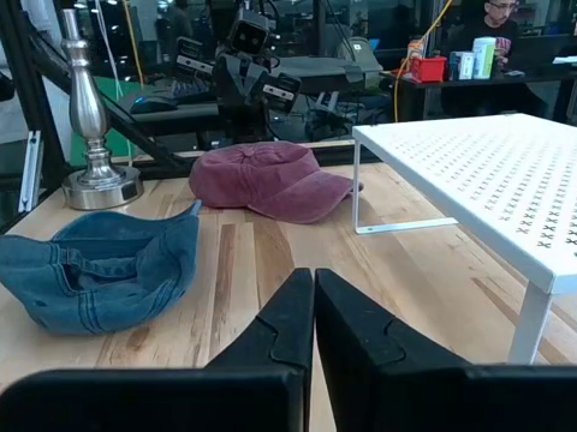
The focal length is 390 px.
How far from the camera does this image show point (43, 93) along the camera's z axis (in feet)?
2.205

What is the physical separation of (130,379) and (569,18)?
3.678 meters

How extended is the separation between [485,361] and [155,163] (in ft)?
2.187

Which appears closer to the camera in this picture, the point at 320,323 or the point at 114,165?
the point at 320,323

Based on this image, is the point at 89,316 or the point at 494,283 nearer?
the point at 89,316

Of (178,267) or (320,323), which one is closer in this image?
(320,323)

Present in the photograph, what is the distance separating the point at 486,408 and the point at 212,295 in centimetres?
39.3

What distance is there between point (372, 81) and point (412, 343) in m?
1.257

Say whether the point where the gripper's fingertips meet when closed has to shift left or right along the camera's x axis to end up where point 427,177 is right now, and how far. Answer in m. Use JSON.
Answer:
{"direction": "right", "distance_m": 0.096}

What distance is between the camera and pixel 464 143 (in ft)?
1.203

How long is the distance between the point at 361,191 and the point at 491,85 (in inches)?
99.99

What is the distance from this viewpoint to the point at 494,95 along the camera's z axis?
8.989 ft

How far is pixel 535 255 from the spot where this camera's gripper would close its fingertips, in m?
0.140

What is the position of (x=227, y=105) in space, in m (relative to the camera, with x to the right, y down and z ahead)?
(-0.109, -0.200, 0.699)

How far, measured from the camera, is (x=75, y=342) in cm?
34.8

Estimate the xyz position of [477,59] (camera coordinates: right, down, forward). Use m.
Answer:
(1.193, -0.990, 2.474)

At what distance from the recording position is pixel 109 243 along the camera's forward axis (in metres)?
0.493

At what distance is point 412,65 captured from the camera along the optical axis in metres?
2.616

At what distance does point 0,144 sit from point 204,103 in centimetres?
52.4

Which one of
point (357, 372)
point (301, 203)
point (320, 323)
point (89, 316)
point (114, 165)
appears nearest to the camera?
point (357, 372)

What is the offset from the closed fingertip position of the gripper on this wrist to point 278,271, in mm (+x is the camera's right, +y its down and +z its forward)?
(-20, 44, 332)

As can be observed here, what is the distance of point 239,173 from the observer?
1.931 feet

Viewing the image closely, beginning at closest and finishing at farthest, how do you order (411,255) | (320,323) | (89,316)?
(320,323), (89,316), (411,255)

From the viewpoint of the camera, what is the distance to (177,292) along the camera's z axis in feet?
1.216

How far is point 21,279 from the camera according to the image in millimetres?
339

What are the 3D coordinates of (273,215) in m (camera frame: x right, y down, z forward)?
(-0.022, -0.001, 0.576)

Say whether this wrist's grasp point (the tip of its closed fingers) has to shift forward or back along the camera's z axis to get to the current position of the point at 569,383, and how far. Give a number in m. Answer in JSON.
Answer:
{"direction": "back", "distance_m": 0.073}
